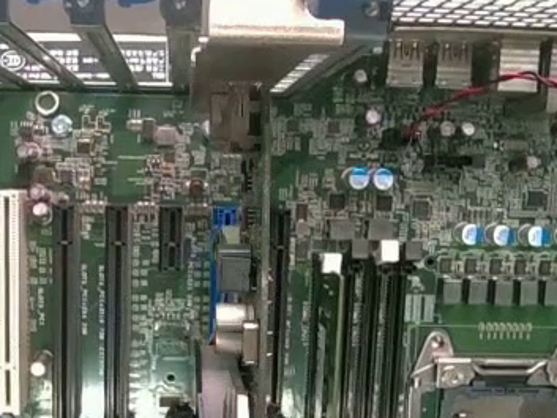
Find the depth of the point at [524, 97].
Roughly 23.6 centimetres.
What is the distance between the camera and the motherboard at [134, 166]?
I'd say 23.7 centimetres.
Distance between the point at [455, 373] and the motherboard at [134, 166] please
They're about 15.1 centimetres apart.
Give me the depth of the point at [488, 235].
About 25.6 centimetres.
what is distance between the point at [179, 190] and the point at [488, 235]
My estimate is 12.3 centimetres.
